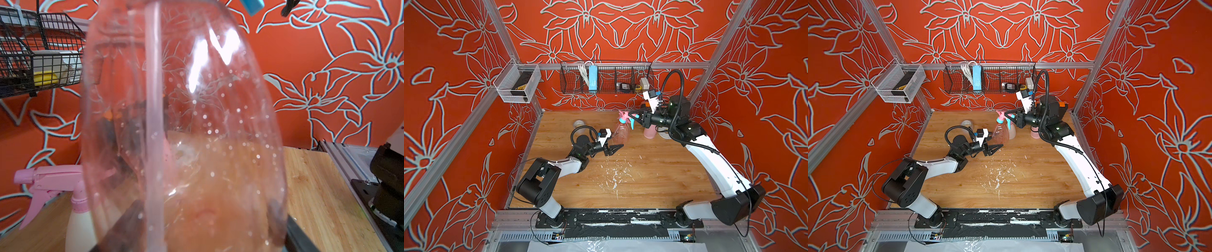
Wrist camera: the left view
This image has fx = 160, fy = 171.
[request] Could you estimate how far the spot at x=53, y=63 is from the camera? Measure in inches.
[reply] 10.7 inches
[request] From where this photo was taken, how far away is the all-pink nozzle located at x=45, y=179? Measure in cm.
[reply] 19.9 centimetres
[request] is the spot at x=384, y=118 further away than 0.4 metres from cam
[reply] yes
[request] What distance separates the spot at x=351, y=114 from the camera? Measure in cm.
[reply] 56.1 centimetres
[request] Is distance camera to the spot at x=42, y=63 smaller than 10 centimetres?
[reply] no
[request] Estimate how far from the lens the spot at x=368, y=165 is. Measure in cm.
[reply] 48.5 centimetres
